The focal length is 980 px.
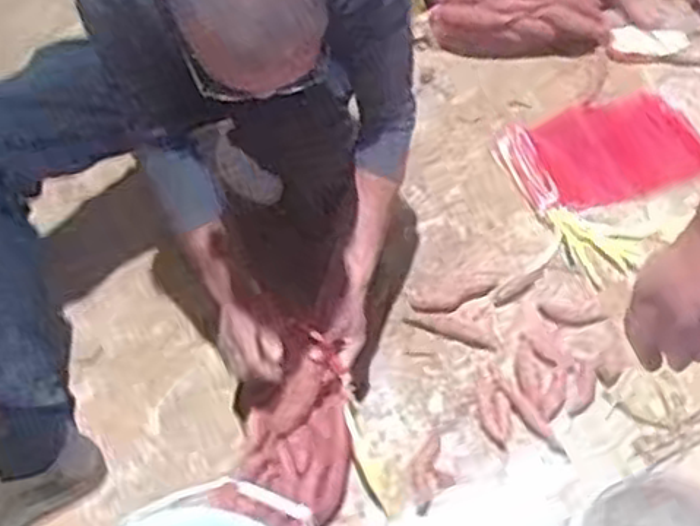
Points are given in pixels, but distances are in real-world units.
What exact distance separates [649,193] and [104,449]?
980 mm

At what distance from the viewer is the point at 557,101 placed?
1.828 meters

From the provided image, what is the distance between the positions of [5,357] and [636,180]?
1.047 meters

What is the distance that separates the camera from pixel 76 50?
1395mm

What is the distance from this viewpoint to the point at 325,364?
1.377 meters

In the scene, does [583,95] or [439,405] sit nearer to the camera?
[439,405]

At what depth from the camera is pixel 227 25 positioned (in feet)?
3.112

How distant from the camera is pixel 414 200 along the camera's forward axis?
67.83 inches

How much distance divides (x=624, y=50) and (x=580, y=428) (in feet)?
2.737

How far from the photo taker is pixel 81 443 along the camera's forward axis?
4.802 feet

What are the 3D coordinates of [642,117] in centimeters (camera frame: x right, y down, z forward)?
(54.3, -27.0, 176.9)

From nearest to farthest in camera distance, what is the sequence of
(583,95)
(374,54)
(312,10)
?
(312,10)
(374,54)
(583,95)

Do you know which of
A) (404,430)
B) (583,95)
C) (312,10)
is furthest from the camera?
(583,95)

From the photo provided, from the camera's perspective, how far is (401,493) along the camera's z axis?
1406 mm

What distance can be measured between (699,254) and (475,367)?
0.913 meters

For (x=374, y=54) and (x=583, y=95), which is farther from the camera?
(x=583, y=95)

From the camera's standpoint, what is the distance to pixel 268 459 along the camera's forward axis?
53.92 inches

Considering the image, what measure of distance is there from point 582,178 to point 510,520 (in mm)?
641

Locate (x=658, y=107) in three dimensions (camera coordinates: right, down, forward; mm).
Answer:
(581, -293, 1791)

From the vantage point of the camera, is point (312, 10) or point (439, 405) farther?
point (439, 405)

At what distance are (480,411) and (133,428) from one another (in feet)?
1.686

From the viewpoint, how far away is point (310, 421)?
4.550 ft

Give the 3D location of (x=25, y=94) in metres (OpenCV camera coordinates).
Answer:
(-0.439, -0.232, 1.396)
